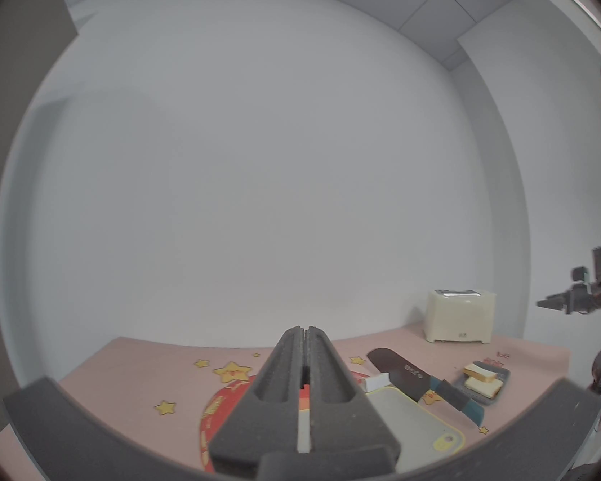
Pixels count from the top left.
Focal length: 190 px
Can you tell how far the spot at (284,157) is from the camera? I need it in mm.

545 millimetres

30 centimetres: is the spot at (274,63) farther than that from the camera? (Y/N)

Y

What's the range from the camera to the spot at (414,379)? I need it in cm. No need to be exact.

27 centimetres

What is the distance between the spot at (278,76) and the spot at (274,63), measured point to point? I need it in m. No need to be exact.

0.08 metres

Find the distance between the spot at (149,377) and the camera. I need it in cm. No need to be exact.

26 centimetres

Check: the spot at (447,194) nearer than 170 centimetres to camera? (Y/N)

Y

